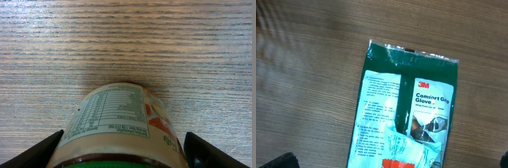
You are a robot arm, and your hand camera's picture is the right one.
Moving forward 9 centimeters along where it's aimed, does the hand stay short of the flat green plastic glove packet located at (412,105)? Yep.
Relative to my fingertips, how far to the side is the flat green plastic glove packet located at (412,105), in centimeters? Close to 1.4 centimeters right.
